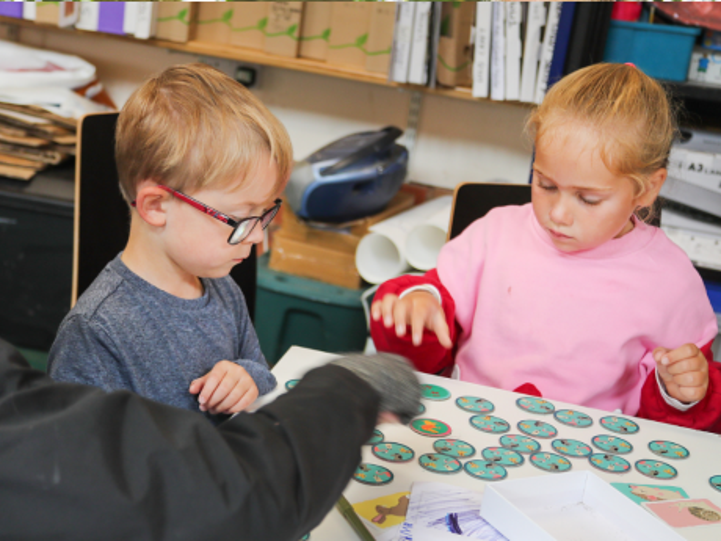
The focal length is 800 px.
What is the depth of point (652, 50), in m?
2.088
